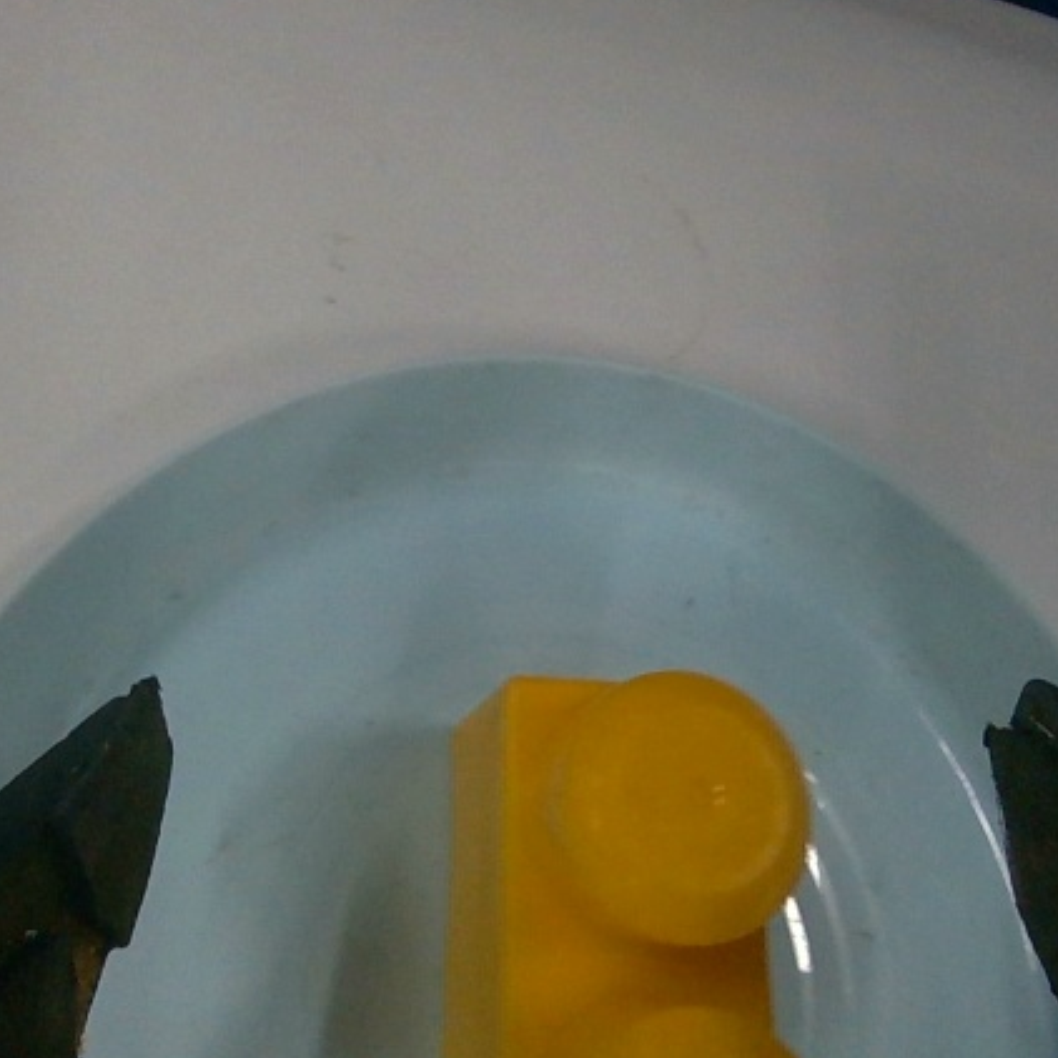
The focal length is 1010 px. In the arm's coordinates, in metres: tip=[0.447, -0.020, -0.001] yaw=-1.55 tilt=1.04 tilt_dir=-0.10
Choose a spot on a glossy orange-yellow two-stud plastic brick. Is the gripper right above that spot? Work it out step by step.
Glossy orange-yellow two-stud plastic brick: at (633, 873)
Spot straight below the gripper: (580, 733)
Offset right in the image: about 0.005 m
Offset up in the image: about -0.014 m
Image right, in the arm's axes = (cos(yaw), sin(yaw)) = (cos(-1.55), sin(-1.55)) = (0.021, -1.000)
Image up, in the arm's axes = (-sin(yaw), cos(yaw)) = (1.000, 0.021)
Move = offset right * image right + offset up * image up = 0.005 * (0.021, -1.000) + (-0.014) * (1.000, 0.021) = (-0.014, -0.005) m
New position = tip + move = (0.447, -0.020) + (-0.014, -0.005) = (0.433, -0.025) m
Distance to move = sqrt((-0.014)^2 + (-0.005)^2) = 0.015 m
Lined up (within 0.02 m)? 0.015 < 0.02, so yes
